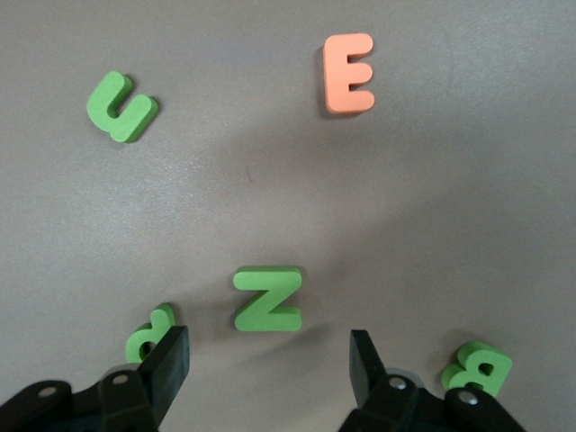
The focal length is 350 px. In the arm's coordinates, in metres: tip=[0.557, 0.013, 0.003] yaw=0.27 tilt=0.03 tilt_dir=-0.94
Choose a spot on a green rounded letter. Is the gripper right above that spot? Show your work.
Green rounded letter: pixel (150, 333)
Spot straight below the gripper: (269, 343)
Error right in the picture ≈ -0.055 m
Error up in the picture ≈ 0.010 m
Picture right, in the arm's axes = (cos(yaw), sin(yaw)) = (cos(0.27), sin(0.27)) = (0.964, 0.267)
Picture up, in the arm's axes = (-sin(yaw), cos(yaw)) = (-0.267, 0.964)
Move = error right × picture right + error up × picture up = -0.055 × (0.964, 0.267) + 0.010 × (-0.267, 0.964) = (-0.056, -0.005) m
New position = tip + move = (0.557, 0.013) + (-0.056, -0.005) = (0.501, 0.008) m
Distance to move = √((-0.056)² + (-0.005)²) = 0.056 m
Lined up (within 0.02 m)? 0.056 ≥ 0.02, so no
